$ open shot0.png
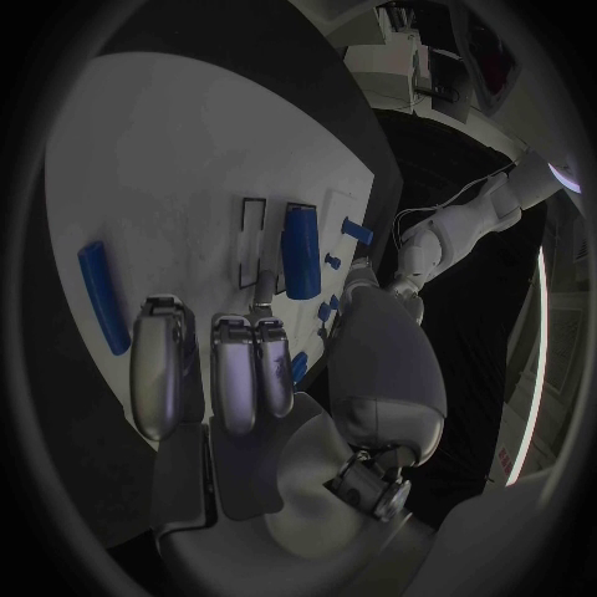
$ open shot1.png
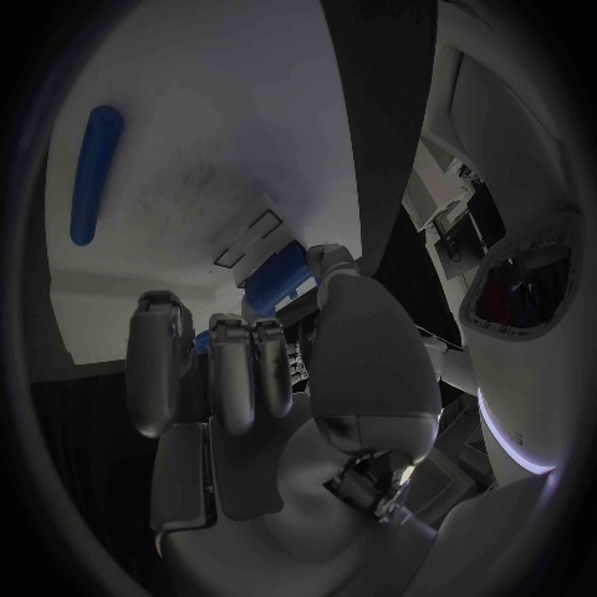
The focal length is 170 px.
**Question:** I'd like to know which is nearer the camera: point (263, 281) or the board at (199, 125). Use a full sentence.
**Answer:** Between point (263, 281) and the board at (199, 125), the one more in the foreground is the board at (199, 125).

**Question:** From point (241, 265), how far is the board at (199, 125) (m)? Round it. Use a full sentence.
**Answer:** From point (241, 265) to the board at (199, 125) it is 0.09 m.

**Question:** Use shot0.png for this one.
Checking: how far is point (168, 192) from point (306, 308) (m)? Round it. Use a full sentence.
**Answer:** As the crow flies, point (168, 192) to point (306, 308) is 0.21 m.

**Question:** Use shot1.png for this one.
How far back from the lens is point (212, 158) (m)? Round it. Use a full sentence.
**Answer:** Seen from the camera, point (212, 158) lies at a depth of 0.07 m.

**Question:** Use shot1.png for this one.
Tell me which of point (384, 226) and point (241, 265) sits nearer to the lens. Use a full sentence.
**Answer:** Comparing point (384, 226) and point (241, 265), the smaller distance from the camera belongs to point (241, 265).

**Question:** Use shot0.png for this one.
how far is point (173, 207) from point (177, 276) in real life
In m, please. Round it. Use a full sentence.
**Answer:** The real-world distance between point (177, 276) and point (173, 207) is approximately 0.04 m.

